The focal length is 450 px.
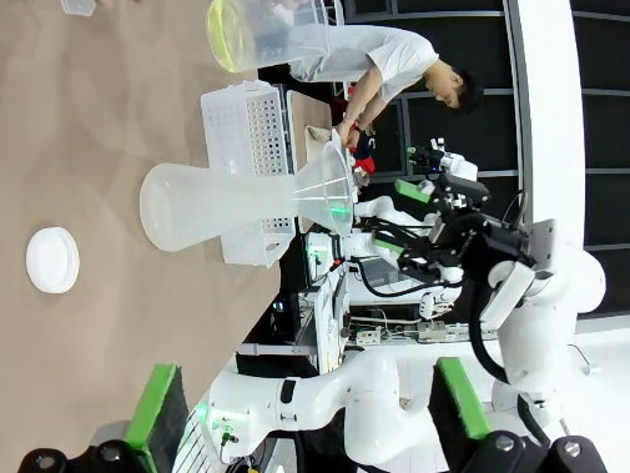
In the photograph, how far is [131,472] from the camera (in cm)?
9.3

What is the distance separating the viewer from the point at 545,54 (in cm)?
380.2

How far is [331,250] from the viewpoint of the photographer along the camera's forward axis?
82.08 inches

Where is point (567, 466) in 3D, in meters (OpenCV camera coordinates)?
(0.063, 0.056, 0.089)

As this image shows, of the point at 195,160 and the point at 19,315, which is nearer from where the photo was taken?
the point at 19,315

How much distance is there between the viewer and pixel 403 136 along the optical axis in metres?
4.508

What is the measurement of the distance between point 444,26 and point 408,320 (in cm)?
323.5

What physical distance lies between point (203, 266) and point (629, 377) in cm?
468.7

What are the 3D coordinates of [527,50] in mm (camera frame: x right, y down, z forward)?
(2071, -1823, 3827)

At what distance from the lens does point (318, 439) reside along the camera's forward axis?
2498mm

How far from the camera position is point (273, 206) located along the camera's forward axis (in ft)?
1.533

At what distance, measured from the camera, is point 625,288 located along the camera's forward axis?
4.393m

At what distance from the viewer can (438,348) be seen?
4829mm

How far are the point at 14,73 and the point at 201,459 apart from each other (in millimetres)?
802

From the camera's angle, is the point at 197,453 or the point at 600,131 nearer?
the point at 197,453

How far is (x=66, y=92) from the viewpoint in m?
0.347

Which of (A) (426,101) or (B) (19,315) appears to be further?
(A) (426,101)

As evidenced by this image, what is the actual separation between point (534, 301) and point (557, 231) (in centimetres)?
13.0

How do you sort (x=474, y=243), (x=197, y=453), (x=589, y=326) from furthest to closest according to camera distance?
(x=589, y=326) > (x=197, y=453) > (x=474, y=243)

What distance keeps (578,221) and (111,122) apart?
4.843 meters

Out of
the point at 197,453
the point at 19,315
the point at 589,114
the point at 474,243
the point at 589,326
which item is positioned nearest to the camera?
the point at 19,315

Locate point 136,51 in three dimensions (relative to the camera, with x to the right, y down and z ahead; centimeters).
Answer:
(-20.5, -21.4, 46.5)

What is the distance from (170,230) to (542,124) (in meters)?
4.422
